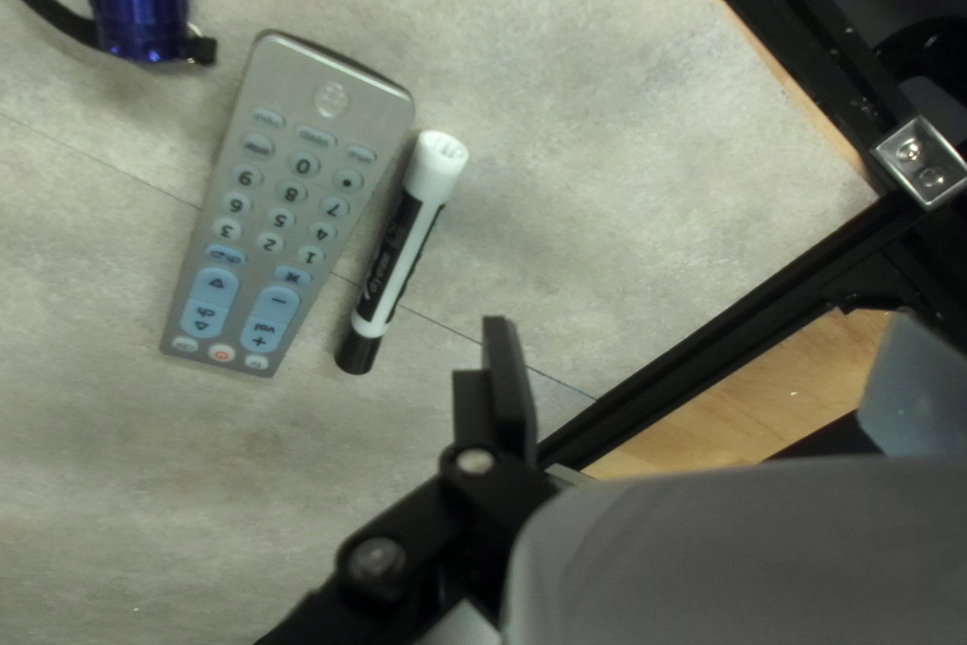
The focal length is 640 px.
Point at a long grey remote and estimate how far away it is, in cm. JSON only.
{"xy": [320, 117], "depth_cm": 18.9}
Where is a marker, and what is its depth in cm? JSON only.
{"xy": [440, 155], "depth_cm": 21.6}
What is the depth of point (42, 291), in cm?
26.3
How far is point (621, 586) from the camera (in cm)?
6.9
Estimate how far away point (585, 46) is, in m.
0.210
